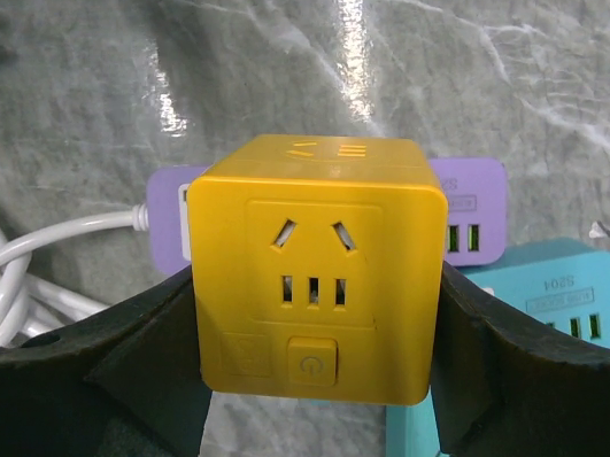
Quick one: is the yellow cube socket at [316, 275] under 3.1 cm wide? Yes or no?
no

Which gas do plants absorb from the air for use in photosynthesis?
Plants absorb carbon dioxide from the air for photosynthesis.

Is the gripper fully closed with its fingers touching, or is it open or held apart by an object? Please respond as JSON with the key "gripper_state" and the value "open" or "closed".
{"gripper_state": "open"}

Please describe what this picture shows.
A yellow cube-shaped power socket is positioned between two dark gripper fingers above a grey marbled surface, with a purple power strip, a teal power strip and white cable also in view.

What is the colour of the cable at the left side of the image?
White

